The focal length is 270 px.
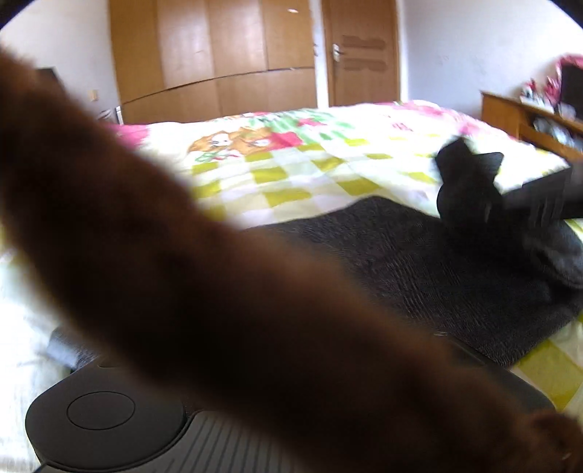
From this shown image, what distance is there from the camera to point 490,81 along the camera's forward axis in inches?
56.98

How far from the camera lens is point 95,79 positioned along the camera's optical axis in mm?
1258

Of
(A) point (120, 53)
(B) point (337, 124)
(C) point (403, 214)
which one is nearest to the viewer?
(C) point (403, 214)

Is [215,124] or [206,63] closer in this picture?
[215,124]

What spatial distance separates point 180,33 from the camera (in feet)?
4.899

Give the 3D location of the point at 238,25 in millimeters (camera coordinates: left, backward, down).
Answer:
(417, -1566, -1784)

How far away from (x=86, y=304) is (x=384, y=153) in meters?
0.540

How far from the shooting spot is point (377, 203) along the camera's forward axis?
0.919 ft

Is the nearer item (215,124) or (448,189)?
(448,189)

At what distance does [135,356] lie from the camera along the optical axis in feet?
0.204

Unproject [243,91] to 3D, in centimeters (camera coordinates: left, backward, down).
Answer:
(39.1, -193.3, -130.8)

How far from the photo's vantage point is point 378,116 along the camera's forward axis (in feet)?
2.608

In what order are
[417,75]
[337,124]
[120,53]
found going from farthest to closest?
[417,75] → [120,53] → [337,124]

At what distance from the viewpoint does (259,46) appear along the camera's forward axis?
5.632 feet

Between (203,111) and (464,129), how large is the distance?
1.945 meters

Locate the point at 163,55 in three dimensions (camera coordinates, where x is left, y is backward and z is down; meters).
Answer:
(1.023, -1.568, -1.564)

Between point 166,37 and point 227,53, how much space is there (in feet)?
1.786

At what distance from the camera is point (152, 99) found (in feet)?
5.807

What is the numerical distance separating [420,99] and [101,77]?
3084mm

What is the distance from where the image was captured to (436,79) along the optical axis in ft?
6.831

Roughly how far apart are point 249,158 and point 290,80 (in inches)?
74.38

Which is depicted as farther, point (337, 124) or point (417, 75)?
point (417, 75)

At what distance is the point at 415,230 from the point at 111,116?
5.803ft
